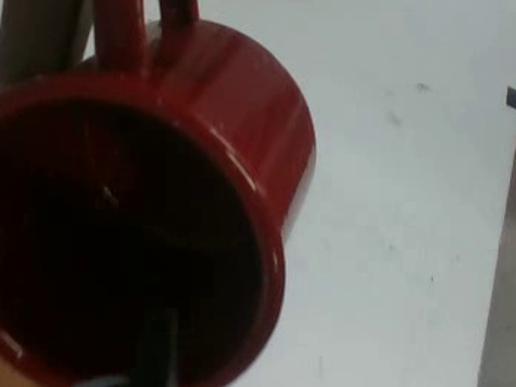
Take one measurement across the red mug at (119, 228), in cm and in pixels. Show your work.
True span ~ 12.1 cm
Endpoints: (12, 362), (263, 50)
Span in the image = sqrt((263 - 12)**2 + (362 - 50)**2) = 400 px
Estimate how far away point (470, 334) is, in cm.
54.9
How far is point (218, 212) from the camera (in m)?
0.311
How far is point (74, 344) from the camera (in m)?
0.274
